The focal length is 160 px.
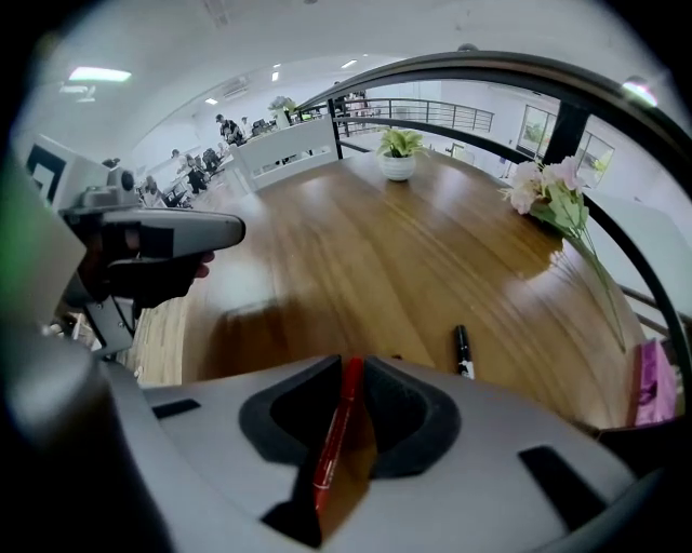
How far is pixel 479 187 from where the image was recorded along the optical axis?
0.742ft

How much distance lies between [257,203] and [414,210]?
30.1 centimetres

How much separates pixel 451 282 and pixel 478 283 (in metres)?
0.027

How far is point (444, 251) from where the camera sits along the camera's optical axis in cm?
15.5

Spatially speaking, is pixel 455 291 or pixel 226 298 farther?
pixel 226 298

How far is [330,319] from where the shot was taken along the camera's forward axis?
0.131 m

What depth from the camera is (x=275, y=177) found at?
1.643 ft

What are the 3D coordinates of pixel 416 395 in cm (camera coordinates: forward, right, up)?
(5.3, 2.5, -4.7)

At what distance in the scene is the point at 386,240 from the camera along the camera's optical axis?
0.174m

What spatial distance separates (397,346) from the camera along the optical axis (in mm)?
111

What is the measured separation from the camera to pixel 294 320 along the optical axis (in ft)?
0.440

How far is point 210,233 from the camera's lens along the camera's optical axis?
0.090 m

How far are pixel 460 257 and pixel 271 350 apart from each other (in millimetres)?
196

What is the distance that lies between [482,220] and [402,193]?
12.2 centimetres

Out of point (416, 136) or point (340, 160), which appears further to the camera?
point (340, 160)

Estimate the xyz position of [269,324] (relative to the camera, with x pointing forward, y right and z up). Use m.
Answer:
(0.135, -0.076, -0.045)

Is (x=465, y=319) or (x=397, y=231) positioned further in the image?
(x=397, y=231)
